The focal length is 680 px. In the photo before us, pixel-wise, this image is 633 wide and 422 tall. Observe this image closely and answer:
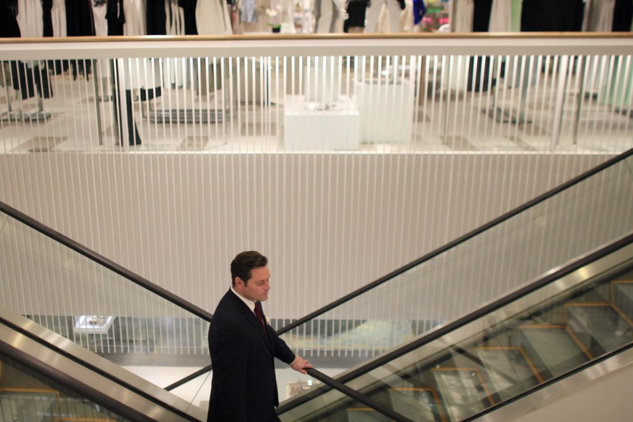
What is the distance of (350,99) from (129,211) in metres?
1.96

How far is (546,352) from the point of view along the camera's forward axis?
12.4 ft

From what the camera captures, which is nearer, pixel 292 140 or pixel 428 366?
pixel 428 366

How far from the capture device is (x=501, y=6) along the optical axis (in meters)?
7.11

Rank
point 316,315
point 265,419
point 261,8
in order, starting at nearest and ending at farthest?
point 265,419, point 316,315, point 261,8

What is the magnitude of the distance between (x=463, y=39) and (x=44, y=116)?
10.8 feet

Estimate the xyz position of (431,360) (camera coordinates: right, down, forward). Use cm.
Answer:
(61, 80, 366)

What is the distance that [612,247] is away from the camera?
11.9 feet

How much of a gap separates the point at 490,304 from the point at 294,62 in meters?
2.48

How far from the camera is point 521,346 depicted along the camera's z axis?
3.77m

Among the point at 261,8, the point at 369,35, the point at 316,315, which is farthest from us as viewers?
the point at 261,8

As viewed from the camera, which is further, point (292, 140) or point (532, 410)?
point (292, 140)

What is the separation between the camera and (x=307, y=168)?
208 inches

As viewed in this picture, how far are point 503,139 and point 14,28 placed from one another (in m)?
5.07

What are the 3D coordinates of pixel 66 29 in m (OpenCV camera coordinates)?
(-2.58, -1.88, 6.95)

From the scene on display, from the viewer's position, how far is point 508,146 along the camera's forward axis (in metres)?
5.40

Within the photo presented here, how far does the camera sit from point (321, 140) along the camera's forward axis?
5.30 meters

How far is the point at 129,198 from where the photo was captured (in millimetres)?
5315

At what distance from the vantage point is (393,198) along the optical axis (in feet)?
17.5

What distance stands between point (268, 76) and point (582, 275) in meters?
2.67

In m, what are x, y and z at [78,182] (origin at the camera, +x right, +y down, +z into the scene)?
(-1.89, -0.23, 5.27)

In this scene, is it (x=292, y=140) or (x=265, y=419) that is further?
(x=292, y=140)

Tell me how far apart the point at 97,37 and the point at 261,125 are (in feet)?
4.79
